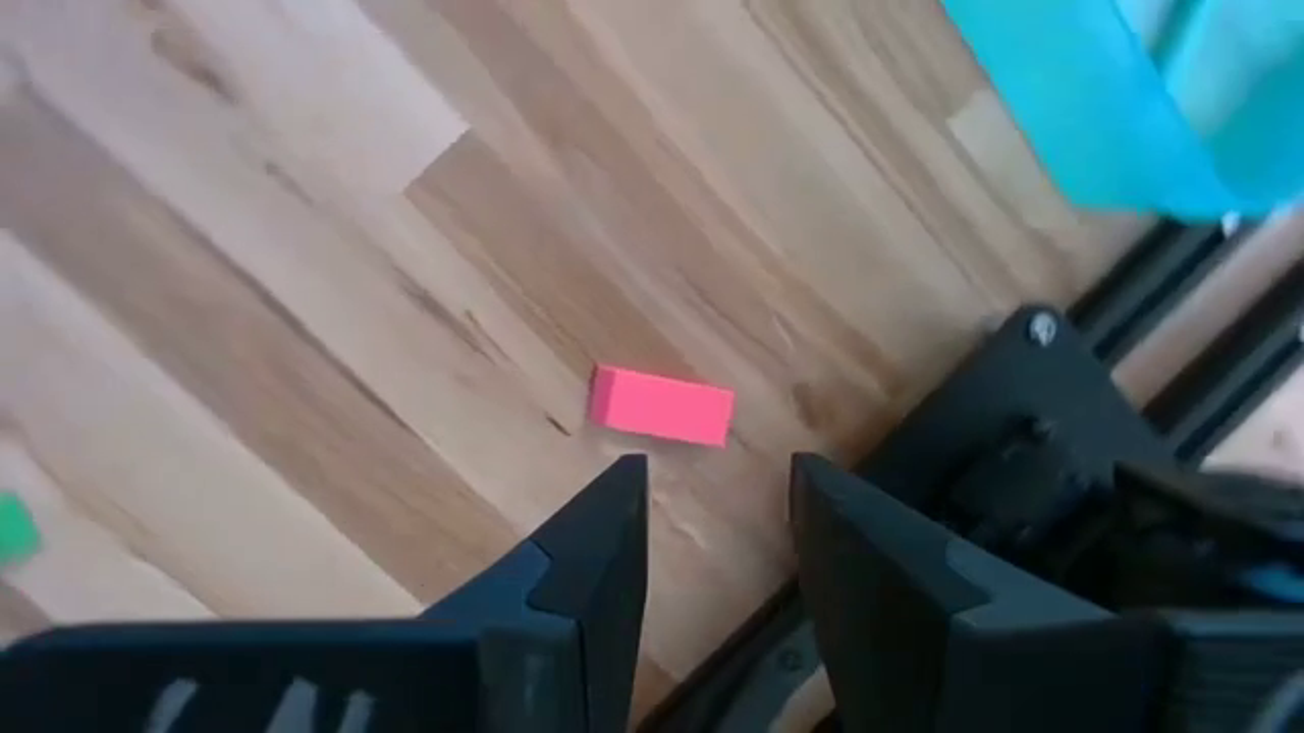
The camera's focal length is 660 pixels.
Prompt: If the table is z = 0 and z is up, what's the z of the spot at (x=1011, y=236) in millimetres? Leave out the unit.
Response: 0

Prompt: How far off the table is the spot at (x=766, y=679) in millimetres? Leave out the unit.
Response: 16

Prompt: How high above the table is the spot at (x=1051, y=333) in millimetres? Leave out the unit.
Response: 26

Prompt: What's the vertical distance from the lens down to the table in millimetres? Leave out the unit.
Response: 240

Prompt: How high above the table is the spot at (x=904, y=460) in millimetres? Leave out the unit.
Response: 21

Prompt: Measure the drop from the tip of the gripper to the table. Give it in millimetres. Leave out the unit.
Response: 136

